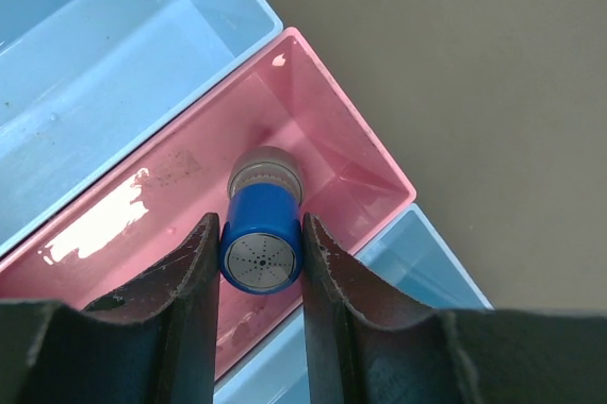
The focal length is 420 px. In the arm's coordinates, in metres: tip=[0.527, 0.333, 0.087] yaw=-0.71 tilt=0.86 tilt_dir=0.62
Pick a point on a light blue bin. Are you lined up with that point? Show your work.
Light blue bin: at (86, 22)
Where the gripper would land if it went straight down: (264, 223)
Gap right in the image ≈ -0.066 m
Gap up in the image ≈ 0.082 m
Image right, in the arm's axes = (cos(yaw), sin(yaw)) = (cos(-0.71), sin(-0.71)) = (0.758, -0.652)
Image up, in the arm's axes = (-sin(yaw), cos(yaw)) = (0.652, 0.758)
Move = gap right * image right + gap up * image up = -0.066 * (0.758, -0.652) + 0.082 * (0.652, 0.758) = (0.003, 0.105) m
Goal = tip + move = (0.527, 0.333) + (0.003, 0.105) = (0.530, 0.438) m
Distance to move = sqrt(0.003^2 + 0.105^2) = 0.105 m
Lined up (within 0.02 m)? 0.105 >= 0.02, so no
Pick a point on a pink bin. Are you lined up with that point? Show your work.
Pink bin: at (282, 100)
Where the gripper would land if it went straight down: (264, 223)
Gap right in the image ≈ 0.022 m
Gap up in the image ≈ 0.050 m
Image right, in the arm's axes = (cos(yaw), sin(yaw)) = (cos(-0.71), sin(-0.71)) = (0.758, -0.652)
Image up, in the arm's axes = (-sin(yaw), cos(yaw)) = (0.652, 0.758)
Move = gap right * image right + gap up * image up = 0.022 * (0.758, -0.652) + 0.050 * (0.652, 0.758) = (0.049, 0.024) m
Goal = tip + move = (0.527, 0.333) + (0.049, 0.024) = (0.576, 0.357) m
Distance to move = sqrt(0.049^2 + 0.024^2) = 0.055 m
Lined up (within 0.02 m)? 0.055 >= 0.02, so no
